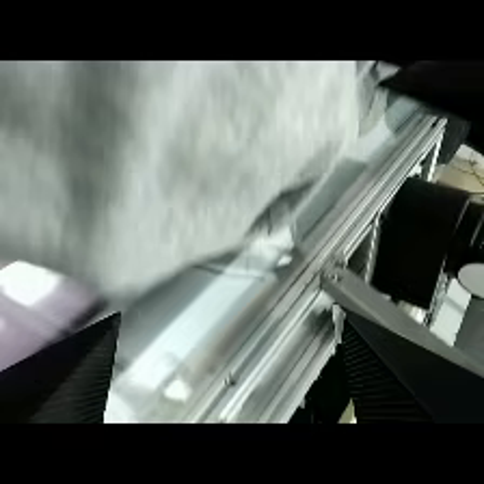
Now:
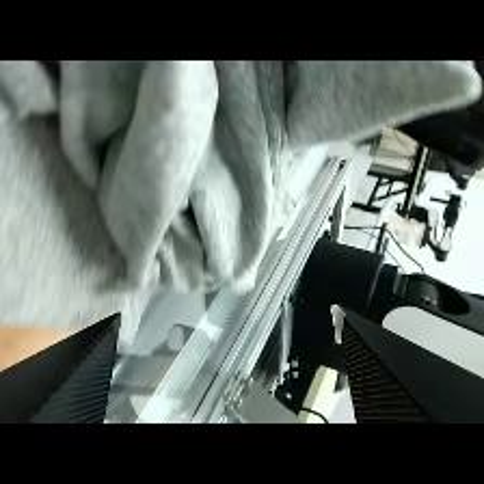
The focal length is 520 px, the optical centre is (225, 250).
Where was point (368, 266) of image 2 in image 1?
[457, 198]
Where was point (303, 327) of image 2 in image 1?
[388, 254]
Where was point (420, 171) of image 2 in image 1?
out of view
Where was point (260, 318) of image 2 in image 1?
[354, 224]
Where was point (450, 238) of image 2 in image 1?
out of view
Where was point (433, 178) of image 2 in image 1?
out of view
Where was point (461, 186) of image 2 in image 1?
out of view
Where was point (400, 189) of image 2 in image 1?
hidden
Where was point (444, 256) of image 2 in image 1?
out of view
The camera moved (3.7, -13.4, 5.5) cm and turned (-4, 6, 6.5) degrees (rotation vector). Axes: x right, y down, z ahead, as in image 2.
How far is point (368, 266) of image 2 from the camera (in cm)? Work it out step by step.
In image 1: (457, 198)
Lens distortion: small
Corrected for the turn = (457, 198) rotated by (4, -6, -6.5) degrees = (388, 142)
Disparity in y = 142 - 266 = -124 px
Pixels from centre = 142 - 250 = -108 px
Depth = (focal length * move down - pixels from centre * move ahead) / disparity = (520 * (-13.4) - (-108) * 5.5) / (-124) = (-6968 - (-594)) / (-124) = -6374 / (-124) = 51.4 cm
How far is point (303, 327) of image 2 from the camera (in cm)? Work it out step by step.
In image 1: (388, 254)
Lens distortion: small
Corrected for the turn = (388, 254) rotated by (4, -6, -6.5) degrees = (328, 203)
Disparity in y = 203 - 327 = -124 px
Pixels from centre = 203 - 250 = -47 px
Depth = (focal length * move down - pixels from centre * move ahead) / disparity = (520 * (-13.4) - (-47) * 5.5) / (-124) = (-6968 - (-258.5)) / (-124) = -6709.5 / (-124) = 54.1 cm
